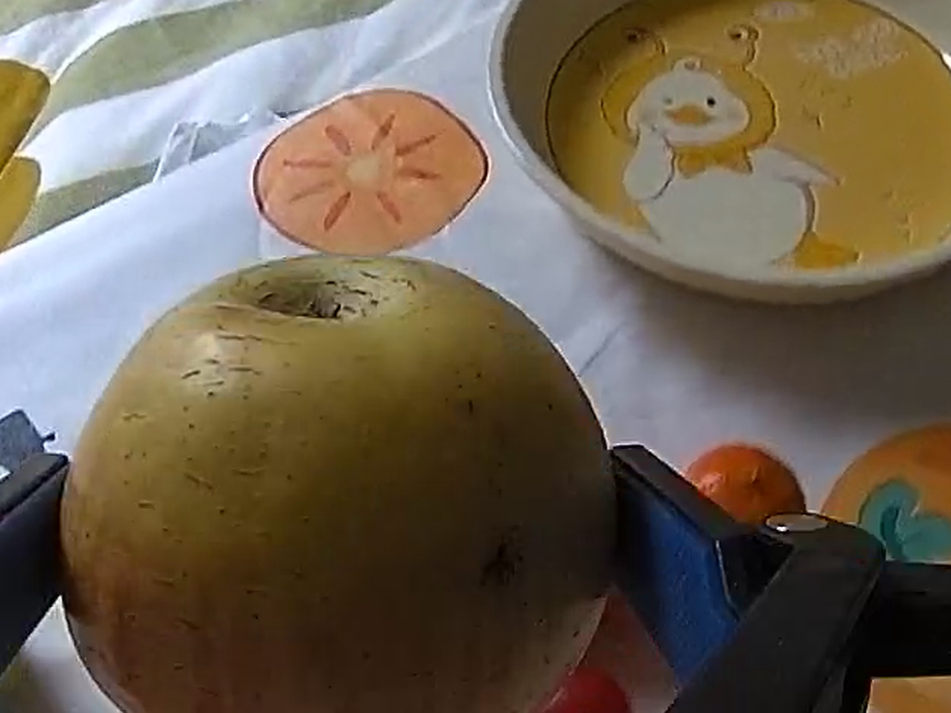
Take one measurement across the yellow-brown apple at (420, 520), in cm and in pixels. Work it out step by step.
Actual span ≈ 6.2 cm
Endpoints: (62, 520), (614, 520)
Apparent span = 614 − 62 = 552 px
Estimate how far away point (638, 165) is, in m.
0.38
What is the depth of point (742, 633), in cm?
8.1
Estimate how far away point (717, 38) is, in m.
0.42
